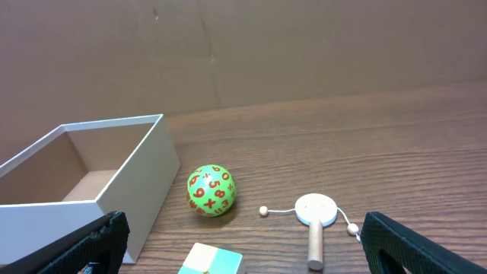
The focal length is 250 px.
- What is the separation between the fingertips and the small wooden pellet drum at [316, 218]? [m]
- 0.223 m
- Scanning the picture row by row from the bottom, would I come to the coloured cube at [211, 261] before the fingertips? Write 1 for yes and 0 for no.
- 1
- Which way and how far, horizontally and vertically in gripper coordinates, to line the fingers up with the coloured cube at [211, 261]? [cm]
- Left 2.8 cm, down 12.3 cm
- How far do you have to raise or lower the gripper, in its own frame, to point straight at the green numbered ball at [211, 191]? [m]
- Down 0.112 m
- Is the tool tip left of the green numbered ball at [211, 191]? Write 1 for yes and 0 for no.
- 0
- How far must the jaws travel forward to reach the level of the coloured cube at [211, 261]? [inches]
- 3.2 in
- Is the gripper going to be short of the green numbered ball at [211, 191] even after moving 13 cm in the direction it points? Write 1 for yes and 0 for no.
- 1
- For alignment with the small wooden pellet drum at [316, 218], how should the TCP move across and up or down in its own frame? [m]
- Right 0.088 m, down 0.137 m
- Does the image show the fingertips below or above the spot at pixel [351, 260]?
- Above
